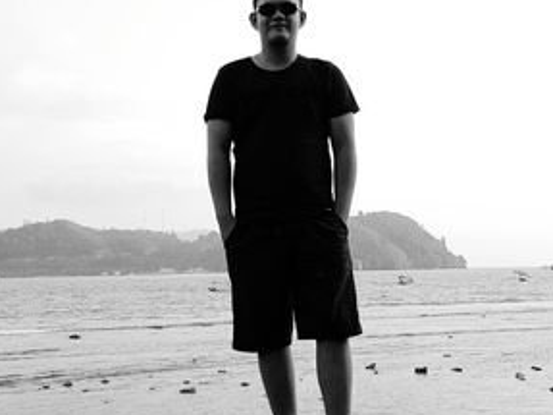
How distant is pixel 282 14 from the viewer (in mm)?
4323

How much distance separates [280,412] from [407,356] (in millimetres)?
32153

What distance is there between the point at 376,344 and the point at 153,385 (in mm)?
17757

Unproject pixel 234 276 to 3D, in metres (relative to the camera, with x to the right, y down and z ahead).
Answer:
(-0.21, 0.34, 4.34)

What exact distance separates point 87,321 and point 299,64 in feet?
222

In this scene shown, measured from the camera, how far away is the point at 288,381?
456 centimetres

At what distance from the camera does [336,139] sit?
171 inches

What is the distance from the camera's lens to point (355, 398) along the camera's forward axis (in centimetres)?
2329

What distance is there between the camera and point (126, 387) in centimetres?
2672

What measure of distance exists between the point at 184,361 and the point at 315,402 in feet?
45.5

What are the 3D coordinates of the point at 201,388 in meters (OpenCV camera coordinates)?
(-2.19, 5.30, 25.78)

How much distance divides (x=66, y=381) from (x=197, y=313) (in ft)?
162

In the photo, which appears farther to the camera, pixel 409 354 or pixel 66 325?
pixel 66 325

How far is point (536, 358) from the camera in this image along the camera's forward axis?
112ft

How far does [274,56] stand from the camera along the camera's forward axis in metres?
4.39

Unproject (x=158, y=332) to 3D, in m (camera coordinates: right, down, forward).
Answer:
(-7.20, 7.68, 54.12)

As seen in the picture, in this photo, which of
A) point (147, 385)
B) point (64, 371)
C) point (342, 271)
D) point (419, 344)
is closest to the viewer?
point (342, 271)

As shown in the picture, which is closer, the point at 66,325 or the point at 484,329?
the point at 484,329

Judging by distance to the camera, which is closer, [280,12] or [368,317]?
[280,12]

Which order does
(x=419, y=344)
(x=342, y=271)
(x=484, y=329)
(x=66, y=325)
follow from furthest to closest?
(x=66, y=325) → (x=484, y=329) → (x=419, y=344) → (x=342, y=271)

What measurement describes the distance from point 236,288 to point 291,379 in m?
0.60

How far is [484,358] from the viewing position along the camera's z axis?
113 ft

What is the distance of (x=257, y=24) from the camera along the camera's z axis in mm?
4445
